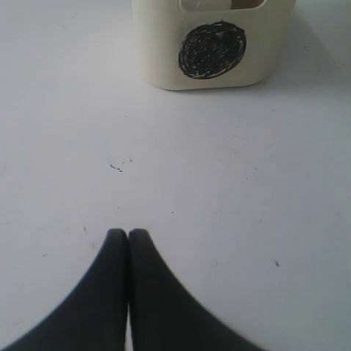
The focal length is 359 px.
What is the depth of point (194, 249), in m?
0.256
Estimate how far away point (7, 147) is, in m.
0.351
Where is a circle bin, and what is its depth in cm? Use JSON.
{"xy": [211, 44], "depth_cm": 34.9}
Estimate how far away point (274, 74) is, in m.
0.418
